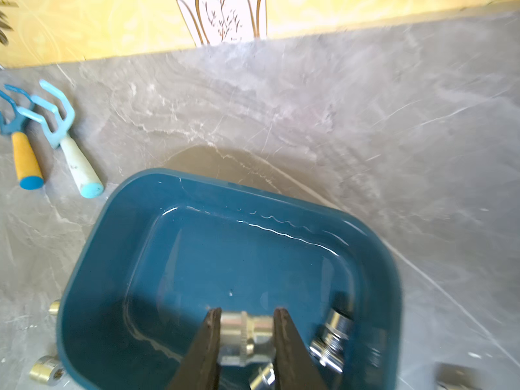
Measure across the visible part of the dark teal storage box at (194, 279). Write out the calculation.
Physical size ≈ 24.8 cm
Edges: (70, 279), (399, 279)
Size in the image = 399 - 70 = 329 px
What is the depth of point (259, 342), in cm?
8.2
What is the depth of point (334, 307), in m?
0.20
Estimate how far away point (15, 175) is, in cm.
33.4
